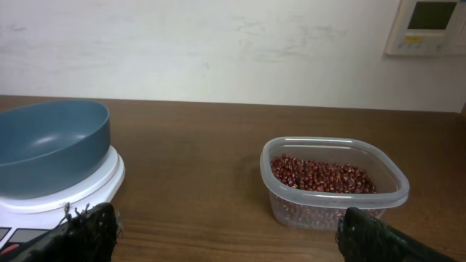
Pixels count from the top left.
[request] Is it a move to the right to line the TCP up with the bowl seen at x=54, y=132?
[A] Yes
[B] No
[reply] B
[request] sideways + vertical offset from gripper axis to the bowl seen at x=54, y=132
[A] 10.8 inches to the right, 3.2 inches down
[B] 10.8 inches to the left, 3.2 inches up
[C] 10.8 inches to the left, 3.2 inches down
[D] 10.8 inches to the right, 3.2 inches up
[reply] C
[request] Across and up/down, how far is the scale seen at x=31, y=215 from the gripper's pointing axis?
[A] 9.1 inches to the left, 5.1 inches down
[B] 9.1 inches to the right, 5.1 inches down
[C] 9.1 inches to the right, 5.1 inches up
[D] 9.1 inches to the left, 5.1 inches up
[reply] A
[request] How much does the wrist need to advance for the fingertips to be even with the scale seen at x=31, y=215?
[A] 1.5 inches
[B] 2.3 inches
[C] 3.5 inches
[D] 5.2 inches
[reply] D
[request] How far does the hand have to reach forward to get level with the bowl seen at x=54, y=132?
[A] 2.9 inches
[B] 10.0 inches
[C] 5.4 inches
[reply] B
